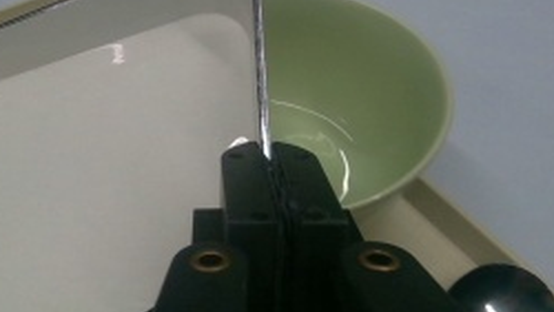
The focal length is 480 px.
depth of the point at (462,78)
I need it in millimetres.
About 284mm.
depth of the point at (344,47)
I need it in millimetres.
About 224mm.
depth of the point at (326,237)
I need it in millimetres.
About 78mm.
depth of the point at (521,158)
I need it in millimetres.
About 249mm.
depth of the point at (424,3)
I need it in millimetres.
About 329mm.
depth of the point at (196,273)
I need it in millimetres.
About 67mm.
